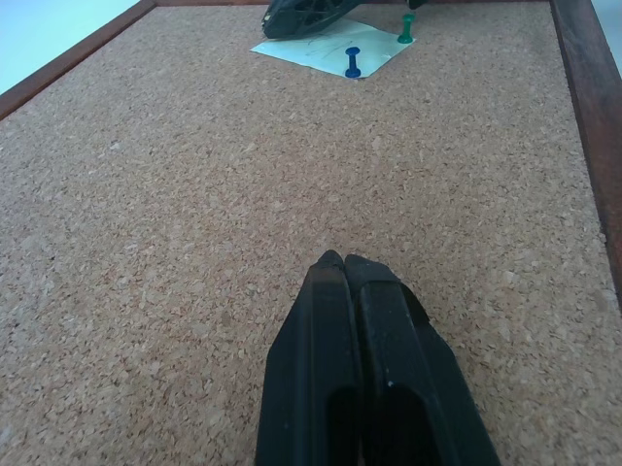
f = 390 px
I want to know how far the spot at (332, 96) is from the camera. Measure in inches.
~6.7 inches.
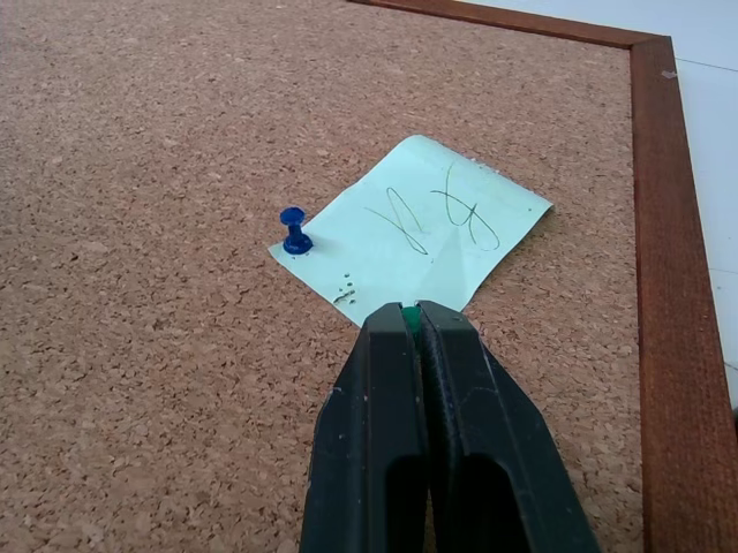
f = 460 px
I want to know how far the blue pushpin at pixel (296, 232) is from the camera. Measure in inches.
~4.8 inches.
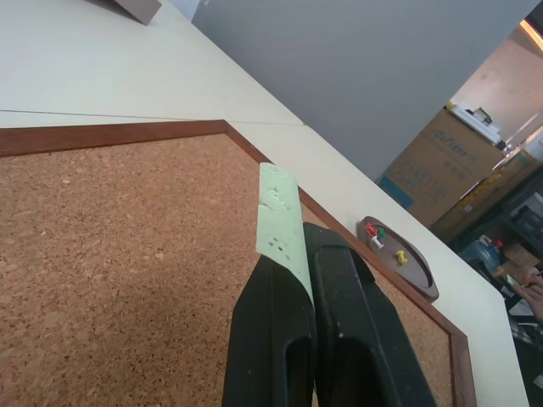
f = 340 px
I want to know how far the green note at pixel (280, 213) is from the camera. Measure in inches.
~2.8 inches.
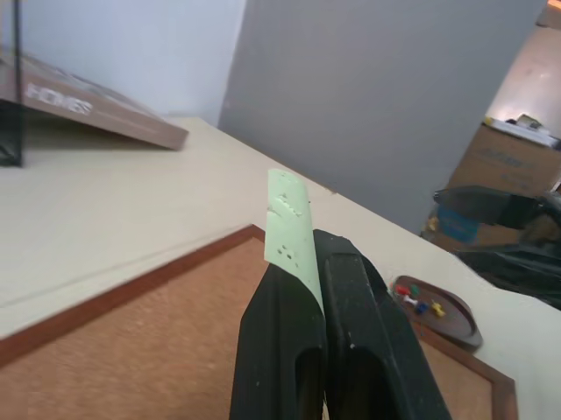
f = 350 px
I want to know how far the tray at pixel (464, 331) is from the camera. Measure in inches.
~14.1 inches.
